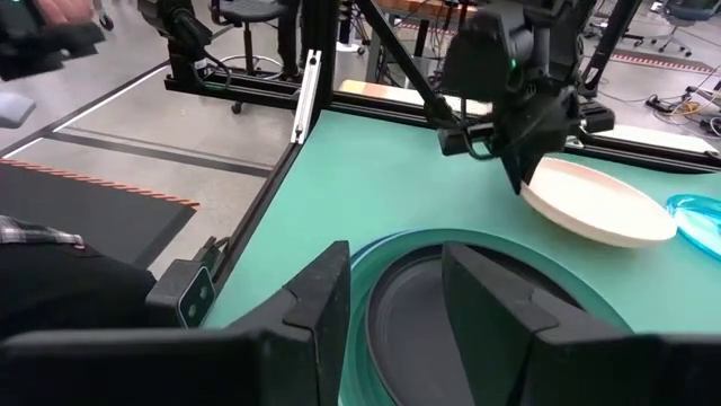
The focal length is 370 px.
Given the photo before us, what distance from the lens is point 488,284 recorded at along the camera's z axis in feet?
0.253

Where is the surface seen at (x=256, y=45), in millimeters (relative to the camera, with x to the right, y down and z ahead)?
(-825, -1250, 2899)

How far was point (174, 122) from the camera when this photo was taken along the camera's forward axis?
2044 millimetres

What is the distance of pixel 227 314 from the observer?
1.015ft

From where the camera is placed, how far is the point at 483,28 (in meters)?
0.293

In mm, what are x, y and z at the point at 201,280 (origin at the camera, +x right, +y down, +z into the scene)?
(-120, 57, 277)

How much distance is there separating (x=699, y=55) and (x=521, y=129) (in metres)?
5.216

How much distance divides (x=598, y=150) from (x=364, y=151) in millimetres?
398

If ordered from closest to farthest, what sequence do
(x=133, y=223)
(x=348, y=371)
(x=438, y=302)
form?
(x=348, y=371) < (x=438, y=302) < (x=133, y=223)

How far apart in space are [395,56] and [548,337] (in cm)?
55.6

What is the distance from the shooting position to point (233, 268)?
1.138ft

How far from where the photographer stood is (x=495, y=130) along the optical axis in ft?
1.279

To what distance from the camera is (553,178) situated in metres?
0.533

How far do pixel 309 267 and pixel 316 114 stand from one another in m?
0.542

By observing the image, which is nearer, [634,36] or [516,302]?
[516,302]

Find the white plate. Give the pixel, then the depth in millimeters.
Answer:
[598, 203], 498 millimeters

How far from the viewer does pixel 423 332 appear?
11.95 inches

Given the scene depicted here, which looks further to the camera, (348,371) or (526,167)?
(526,167)
